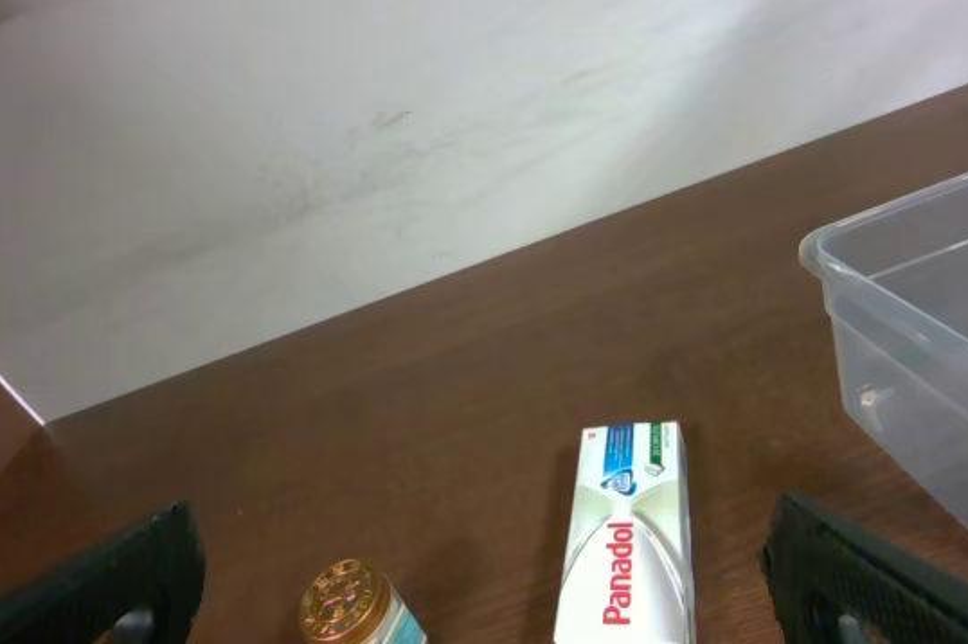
- State which side of the image the box located at (x=625, y=589) should be moved toward to align with the gripper.
- left
- From the camera's view, to reach the box located at (x=625, y=589), which way must the container located at (x=353, y=610) travel horizontally?
- right
